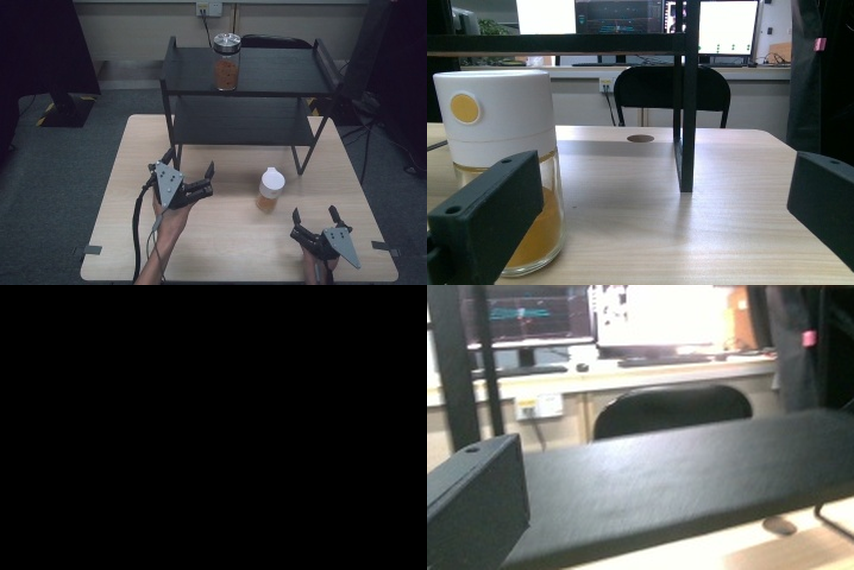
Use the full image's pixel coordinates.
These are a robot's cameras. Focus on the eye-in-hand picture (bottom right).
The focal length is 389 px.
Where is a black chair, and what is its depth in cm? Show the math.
Position in the image: (671, 408)
Edges: (599, 417), (747, 395)
Apparent size = √((747 - 599)² + (417 - 395)²) = 150 px
Real size ≈ 41.7 cm
Distance from the camera = focal length × real size / apparent size = 389 × 41.7 / 150 = 108.1 cm
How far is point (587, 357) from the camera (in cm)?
188.4
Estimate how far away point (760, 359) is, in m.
1.859
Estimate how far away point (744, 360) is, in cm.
182.1
